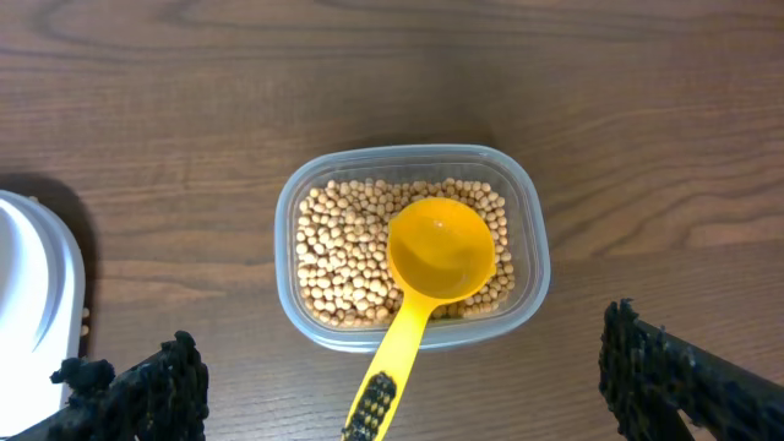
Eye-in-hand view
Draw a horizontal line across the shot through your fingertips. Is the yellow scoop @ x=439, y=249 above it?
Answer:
Yes.
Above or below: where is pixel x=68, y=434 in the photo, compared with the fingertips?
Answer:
Below.
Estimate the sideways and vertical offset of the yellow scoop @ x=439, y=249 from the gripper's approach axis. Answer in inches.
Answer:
1.2 in to the right, then 2.0 in down.
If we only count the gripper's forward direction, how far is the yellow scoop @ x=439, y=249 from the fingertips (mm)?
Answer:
147 mm.
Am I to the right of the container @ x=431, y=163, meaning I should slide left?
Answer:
No.
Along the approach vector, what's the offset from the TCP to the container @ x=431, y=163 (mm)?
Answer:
177 mm.
